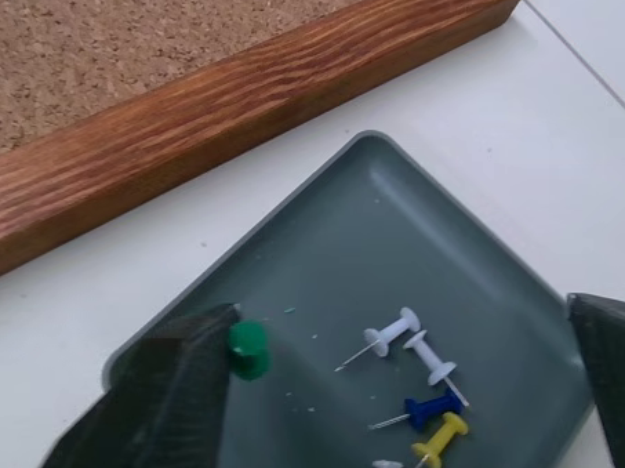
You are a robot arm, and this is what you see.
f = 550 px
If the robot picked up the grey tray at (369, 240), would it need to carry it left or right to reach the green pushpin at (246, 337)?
left
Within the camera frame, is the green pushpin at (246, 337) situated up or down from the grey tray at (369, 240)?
down
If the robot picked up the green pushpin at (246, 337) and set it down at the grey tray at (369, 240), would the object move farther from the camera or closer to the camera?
farther
